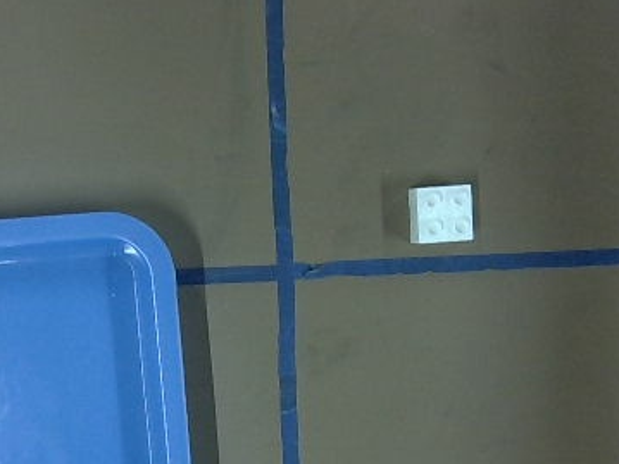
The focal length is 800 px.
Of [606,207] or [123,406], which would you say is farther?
[606,207]

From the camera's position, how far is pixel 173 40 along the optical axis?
462mm

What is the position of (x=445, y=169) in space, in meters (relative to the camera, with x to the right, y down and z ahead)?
(0.080, -0.036, 0.486)

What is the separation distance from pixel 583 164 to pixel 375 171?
0.411ft

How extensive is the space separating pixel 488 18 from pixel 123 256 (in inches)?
9.97

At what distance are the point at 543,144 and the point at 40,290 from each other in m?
0.309

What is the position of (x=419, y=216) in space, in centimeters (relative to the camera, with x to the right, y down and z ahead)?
(6.2, -0.9, 46.5)

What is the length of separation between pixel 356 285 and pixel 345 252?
0.068ft

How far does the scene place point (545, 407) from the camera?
499 millimetres

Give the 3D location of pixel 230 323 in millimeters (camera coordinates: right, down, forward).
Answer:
(-47, 54, 472)

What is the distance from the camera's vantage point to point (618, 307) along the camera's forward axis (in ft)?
1.649

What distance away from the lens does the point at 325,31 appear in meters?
0.473

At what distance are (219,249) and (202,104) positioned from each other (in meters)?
0.084

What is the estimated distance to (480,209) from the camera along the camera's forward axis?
48.9cm

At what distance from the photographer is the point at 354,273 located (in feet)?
1.578

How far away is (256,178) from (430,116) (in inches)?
4.27

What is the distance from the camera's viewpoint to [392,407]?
48.7 cm

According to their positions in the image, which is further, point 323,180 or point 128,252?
point 323,180

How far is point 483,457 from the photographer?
0.496 m

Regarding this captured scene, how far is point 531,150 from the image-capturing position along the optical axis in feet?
1.613
